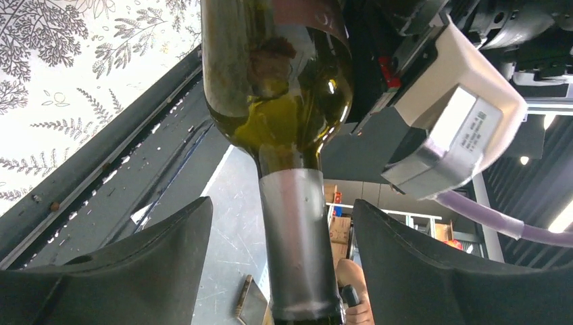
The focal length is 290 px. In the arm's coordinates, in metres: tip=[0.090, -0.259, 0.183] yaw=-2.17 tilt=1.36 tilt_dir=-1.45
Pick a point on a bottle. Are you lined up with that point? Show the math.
Bottle: at (277, 60)
Spot straight below the gripper: (36, 179)
Offset right in the image ~ -0.020 m, ignoring height (the point only appears right of the landing spot because of the viewpoint)
Offset up in the image ~ 0.065 m
Image right, in the arm's axes = (cos(yaw), sin(yaw)) = (cos(-2.17), sin(-2.17)) = (-0.564, -0.826)
Image up, in the arm's axes = (-sin(yaw), cos(yaw)) = (0.826, -0.564)
Move = offset right * image right + offset up * image up = -0.020 * (-0.564, -0.826) + 0.065 * (0.826, -0.564) = (0.065, -0.020) m
Target = tip + move = (0.090, -0.259) + (0.065, -0.020) = (0.155, -0.279) m
Length of the move = sqrt(0.065**2 + (-0.020)**2) = 0.068 m
Lined up (within 0.02 m)? 0.068 >= 0.02, so no
